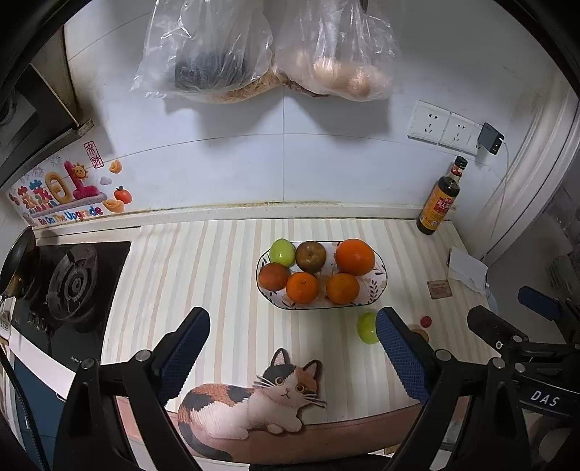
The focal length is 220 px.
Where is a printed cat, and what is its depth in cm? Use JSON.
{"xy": [226, 411], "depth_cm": 29.9}
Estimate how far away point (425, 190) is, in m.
0.512
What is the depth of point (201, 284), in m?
0.448
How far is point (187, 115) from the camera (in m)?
0.331
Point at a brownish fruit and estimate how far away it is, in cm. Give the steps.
Pixel: (311, 254)
Edges: (295, 257), (326, 257)
Span in the image = 326 − 295 = 31 px
Actual span ≈ 5.9 cm
Distance from the camera = focal length × actual span / span in the image = 220 × 5.9 / 31 = 41.9 cm
